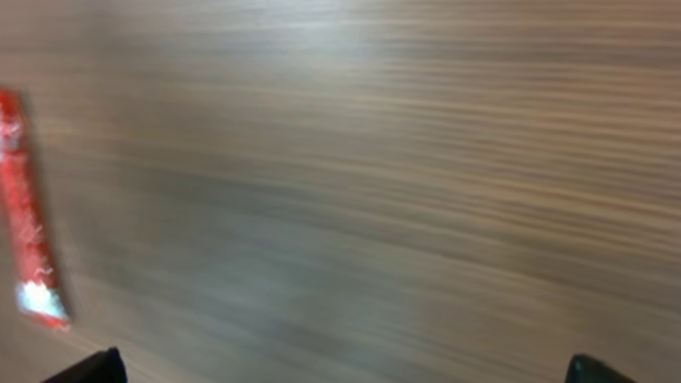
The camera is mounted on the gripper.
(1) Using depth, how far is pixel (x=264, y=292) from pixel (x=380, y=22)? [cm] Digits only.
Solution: 12.9
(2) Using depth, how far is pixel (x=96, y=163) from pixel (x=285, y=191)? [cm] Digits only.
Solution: 11.9
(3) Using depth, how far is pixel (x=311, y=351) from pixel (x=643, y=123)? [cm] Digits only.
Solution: 15.9
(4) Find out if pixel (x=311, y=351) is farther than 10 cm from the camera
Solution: yes
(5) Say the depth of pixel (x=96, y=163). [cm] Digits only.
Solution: 24.9
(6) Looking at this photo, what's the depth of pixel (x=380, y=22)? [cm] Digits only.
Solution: 15.5
